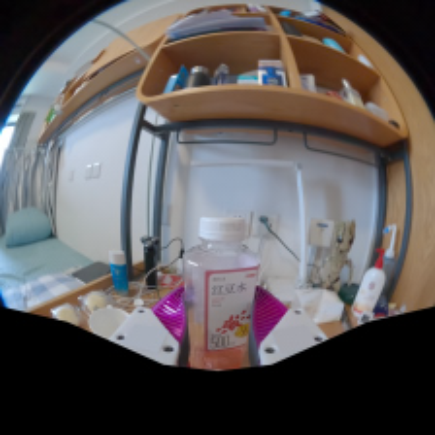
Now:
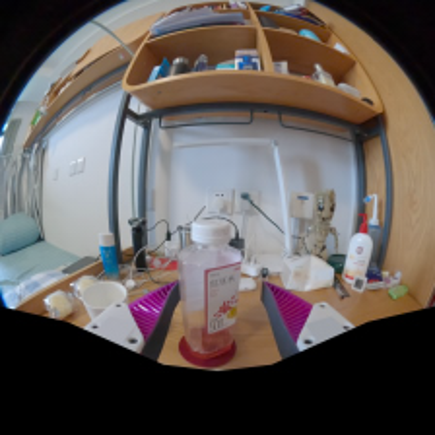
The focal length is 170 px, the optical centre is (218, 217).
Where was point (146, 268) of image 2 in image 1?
[157, 286]
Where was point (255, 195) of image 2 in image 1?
[274, 219]
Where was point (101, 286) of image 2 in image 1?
[109, 311]
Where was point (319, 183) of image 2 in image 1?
[340, 210]
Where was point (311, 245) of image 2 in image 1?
[325, 276]
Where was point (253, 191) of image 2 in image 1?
[272, 214]
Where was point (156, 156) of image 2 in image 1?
[174, 170]
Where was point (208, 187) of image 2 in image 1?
[226, 208]
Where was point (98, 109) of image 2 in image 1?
[115, 114]
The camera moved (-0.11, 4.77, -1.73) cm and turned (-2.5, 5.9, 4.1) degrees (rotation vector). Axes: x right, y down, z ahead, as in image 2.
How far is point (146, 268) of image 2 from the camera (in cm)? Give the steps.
Same point in image 1: (157, 286)
Lens distortion: too large to triangulate
Depth ≈ 44.1 cm
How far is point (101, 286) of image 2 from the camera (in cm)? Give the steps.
Same point in image 1: (109, 311)
Lens distortion: too large to triangulate
Depth ≈ 20.4 cm
